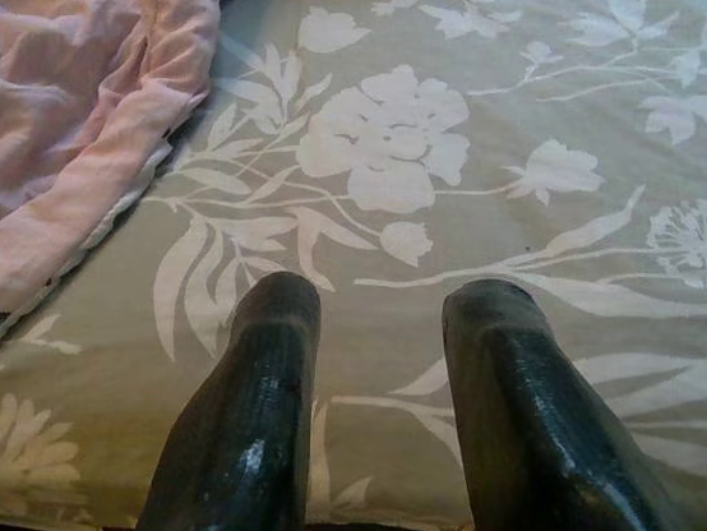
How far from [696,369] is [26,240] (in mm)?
350

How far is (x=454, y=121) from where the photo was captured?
0.318 meters

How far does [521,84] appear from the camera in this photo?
0.329 metres

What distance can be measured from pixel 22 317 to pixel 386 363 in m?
0.199

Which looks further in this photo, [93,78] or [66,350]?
[93,78]

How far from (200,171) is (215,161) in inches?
0.43

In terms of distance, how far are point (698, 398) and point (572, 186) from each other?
4.90 inches

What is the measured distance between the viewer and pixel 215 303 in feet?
0.895

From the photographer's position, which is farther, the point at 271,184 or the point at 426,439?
the point at 271,184

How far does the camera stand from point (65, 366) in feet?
0.868

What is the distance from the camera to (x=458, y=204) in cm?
29.0

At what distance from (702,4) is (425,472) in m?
0.359

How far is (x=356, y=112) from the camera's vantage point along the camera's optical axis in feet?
1.070

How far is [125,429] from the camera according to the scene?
26.0cm

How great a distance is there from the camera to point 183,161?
316 mm

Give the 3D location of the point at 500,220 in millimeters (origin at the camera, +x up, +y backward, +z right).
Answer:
(25, -283, 81)

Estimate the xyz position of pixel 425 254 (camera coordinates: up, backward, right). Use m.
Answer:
(0.006, -0.277, 0.039)

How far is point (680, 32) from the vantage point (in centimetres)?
34.1

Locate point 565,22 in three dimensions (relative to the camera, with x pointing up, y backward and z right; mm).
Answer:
(167, -353, 146)

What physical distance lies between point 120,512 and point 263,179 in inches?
8.35

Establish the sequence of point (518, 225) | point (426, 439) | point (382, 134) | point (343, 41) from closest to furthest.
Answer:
point (426, 439)
point (518, 225)
point (382, 134)
point (343, 41)

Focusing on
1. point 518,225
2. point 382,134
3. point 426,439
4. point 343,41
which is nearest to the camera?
point 426,439
